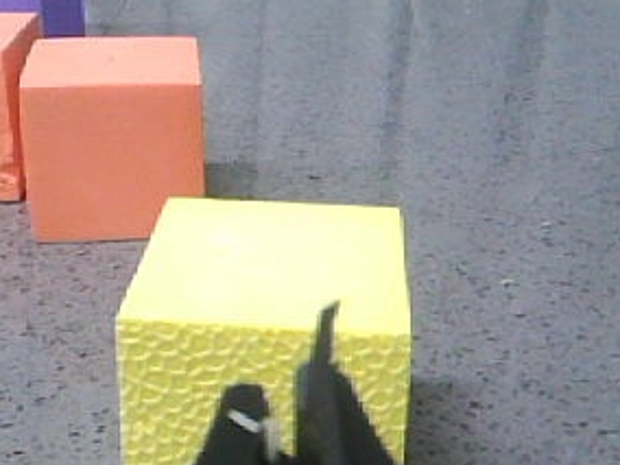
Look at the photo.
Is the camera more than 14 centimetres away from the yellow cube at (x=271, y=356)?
Yes
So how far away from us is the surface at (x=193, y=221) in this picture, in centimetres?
26.0 centimetres
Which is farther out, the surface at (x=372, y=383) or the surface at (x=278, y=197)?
The surface at (x=278, y=197)
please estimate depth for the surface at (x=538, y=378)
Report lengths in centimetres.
31.1 centimetres
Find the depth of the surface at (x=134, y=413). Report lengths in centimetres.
22.9 centimetres
